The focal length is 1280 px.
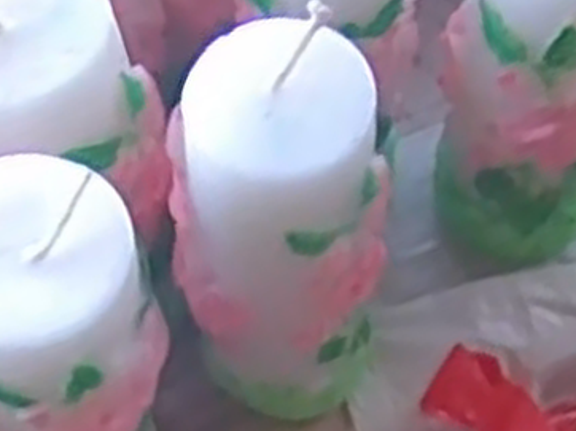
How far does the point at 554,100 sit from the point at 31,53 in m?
0.110

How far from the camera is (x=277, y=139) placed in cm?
23.1

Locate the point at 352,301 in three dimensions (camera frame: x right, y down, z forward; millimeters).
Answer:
(13, 18, 264)

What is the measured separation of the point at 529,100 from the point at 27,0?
0.107 m

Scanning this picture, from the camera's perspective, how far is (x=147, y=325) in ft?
0.799

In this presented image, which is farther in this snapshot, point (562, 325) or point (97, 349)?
point (562, 325)

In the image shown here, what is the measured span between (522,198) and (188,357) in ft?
0.296

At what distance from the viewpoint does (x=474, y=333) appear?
319 millimetres

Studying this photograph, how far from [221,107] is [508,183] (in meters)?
0.098

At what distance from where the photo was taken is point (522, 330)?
0.320 meters

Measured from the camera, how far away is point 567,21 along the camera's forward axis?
0.830 feet

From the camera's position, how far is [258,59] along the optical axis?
0.772 ft

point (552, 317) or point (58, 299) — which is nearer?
point (58, 299)

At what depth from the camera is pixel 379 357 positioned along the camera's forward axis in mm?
317

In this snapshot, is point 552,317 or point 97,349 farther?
point 552,317

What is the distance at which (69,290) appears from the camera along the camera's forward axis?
21.8 cm

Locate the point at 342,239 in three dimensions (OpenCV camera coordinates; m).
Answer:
(0.011, 0.005, 0.250)

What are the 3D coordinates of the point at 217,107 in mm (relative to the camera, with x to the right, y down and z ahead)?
(-13, -20, 233)

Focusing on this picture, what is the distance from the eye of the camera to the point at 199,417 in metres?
0.311

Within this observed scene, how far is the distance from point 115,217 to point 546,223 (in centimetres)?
13.3

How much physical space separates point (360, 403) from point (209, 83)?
0.111m
